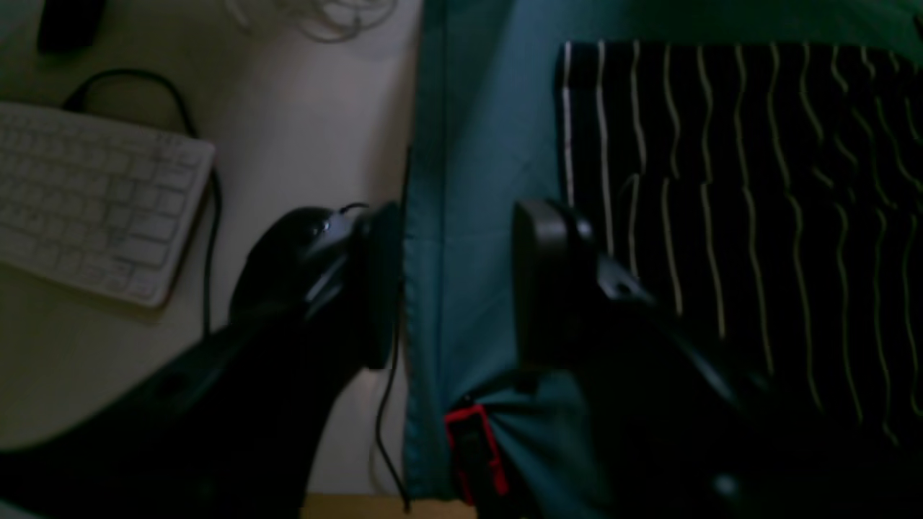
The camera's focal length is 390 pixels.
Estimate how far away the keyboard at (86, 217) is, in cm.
29.4
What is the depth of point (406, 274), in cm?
26.6
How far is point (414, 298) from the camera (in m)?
0.262
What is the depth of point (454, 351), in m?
0.263
